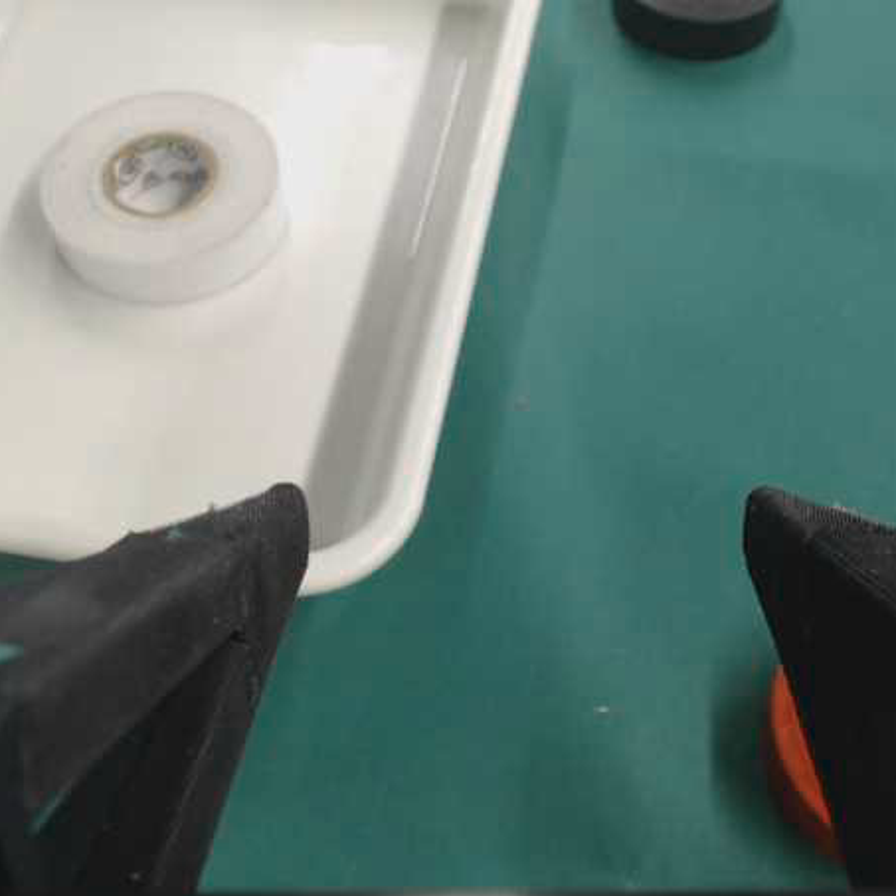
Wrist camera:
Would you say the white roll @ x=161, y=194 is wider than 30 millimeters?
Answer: Yes.
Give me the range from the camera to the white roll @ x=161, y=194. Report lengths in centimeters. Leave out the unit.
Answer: 41.2
